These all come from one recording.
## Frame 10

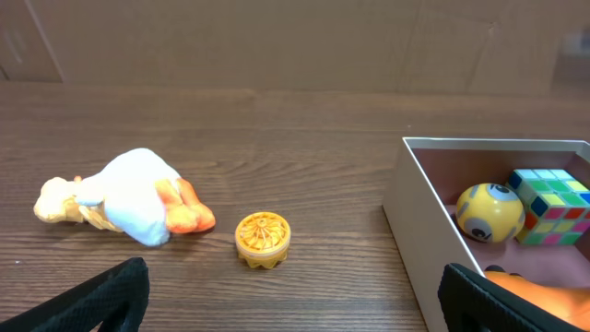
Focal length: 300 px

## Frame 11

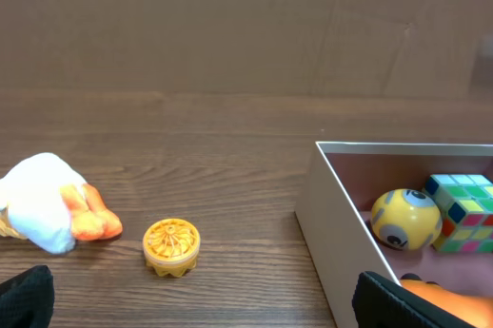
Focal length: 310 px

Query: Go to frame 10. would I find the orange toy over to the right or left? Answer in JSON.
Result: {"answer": "right"}
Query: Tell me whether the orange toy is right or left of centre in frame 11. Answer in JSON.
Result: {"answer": "right"}
